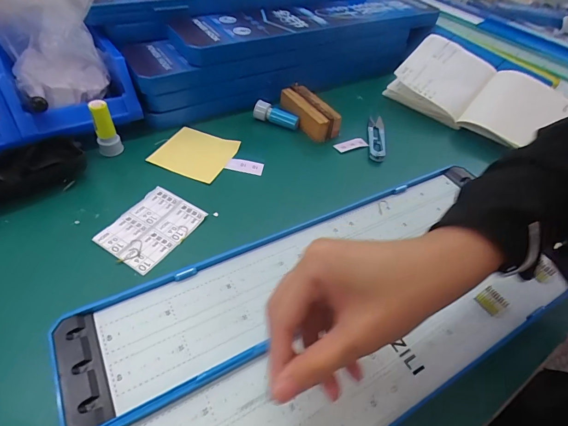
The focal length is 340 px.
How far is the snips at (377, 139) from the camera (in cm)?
46.2
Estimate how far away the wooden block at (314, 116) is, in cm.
46.5
